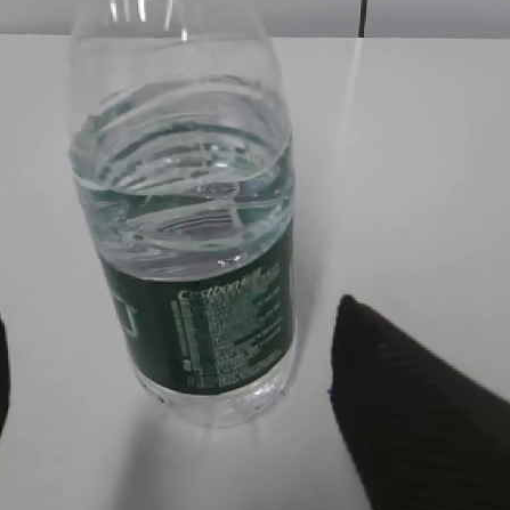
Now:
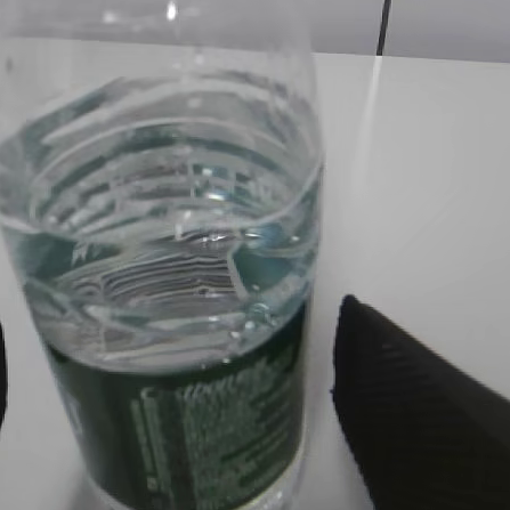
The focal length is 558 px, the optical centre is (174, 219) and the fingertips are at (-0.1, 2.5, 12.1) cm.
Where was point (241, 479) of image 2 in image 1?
[249, 360]
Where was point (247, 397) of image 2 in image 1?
[249, 297]
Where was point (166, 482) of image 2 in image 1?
[196, 362]
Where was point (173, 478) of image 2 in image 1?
[202, 358]
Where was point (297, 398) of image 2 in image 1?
[286, 302]
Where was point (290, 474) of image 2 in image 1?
[286, 360]
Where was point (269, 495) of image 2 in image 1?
[271, 376]
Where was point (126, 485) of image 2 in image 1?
[167, 369]
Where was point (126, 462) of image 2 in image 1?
[167, 349]
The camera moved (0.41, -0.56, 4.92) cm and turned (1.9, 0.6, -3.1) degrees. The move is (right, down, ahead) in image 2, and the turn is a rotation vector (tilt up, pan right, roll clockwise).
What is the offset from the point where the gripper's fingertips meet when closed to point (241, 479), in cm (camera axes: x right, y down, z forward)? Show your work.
Same point in image 1: (249, 360)
Lens distortion: small
Without the rotation = (249, 360) rotated by (-1.9, -0.6, 3.1) degrees = (235, 383)
Parallax in y = 383 - 479 = -96 px
Pixels from centre = 383 - 219 = 164 px
Depth = (focal length * move down - pixels from centre * move ahead) / parallax = (558 * (-0.56) - 164 * 4.92) / (-96) = (-312.48 - 806.88) / (-96) = -1119.36 / (-96) = 11.7 cm
Right of the camera = (x - centre x) * depth / focal length = (241 - 174) * 11.7 / 558 = 1.4 cm
Down from the camera = (y - centre y) * depth / focal length = (479 - 219) * 11.7 / 558 = 5.5 cm
Offset = (right, down, depth) - fingertips = (1.4, 5.5, 11.7) - (-0.1, 2.5, 12.1) = (1.5, 3.0, -0.4) cm
Between the fingers? no
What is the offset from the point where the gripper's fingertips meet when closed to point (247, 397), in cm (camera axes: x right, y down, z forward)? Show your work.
Same point in image 1: (249, 297)
Lens distortion: small
Without the rotation = (249, 297) rotated by (-1.9, -0.6, 3.1) degrees = (239, 320)
Parallax in y = 320 - 397 = -77 px
Pixels from centre = 320 - 219 = 101 px
Depth = (focal length * move down - pixels from centre * move ahead) / parallax = (558 * (-0.56) - 101 * 4.92) / (-77) = (-312.48 - 496.92) / (-77) = -809.4 / (-77) = 10.5 cm
Right of the camera = (x - centre x) * depth / focal length = (247 - 174) * 10.5 / 558 = 1.4 cm
Down from the camera = (y - centre y) * depth / focal length = (397 - 219) * 10.5 / 558 = 3.3 cm
Offset = (right, down, depth) - fingertips = (1.4, 3.3, 10.5) - (-0.1, 2.5, 12.1) = (1.5, 0.8, -1.6) cm
Between the fingers? yes
